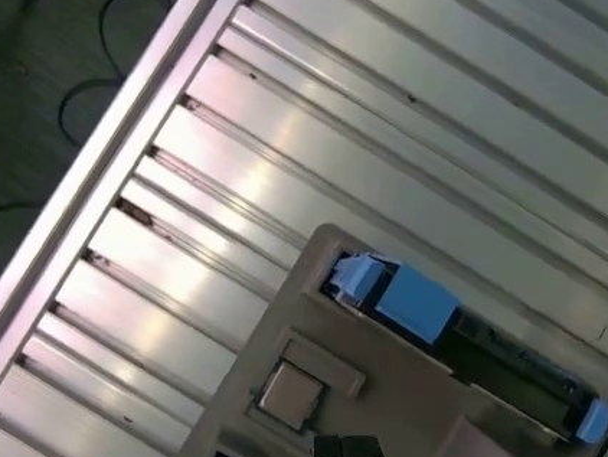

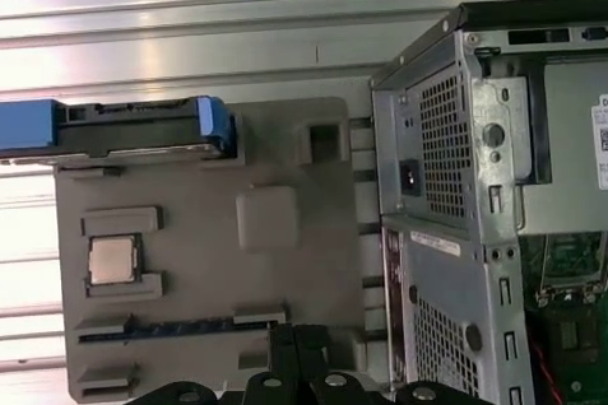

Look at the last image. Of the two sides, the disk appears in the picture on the left.
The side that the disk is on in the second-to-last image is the right.
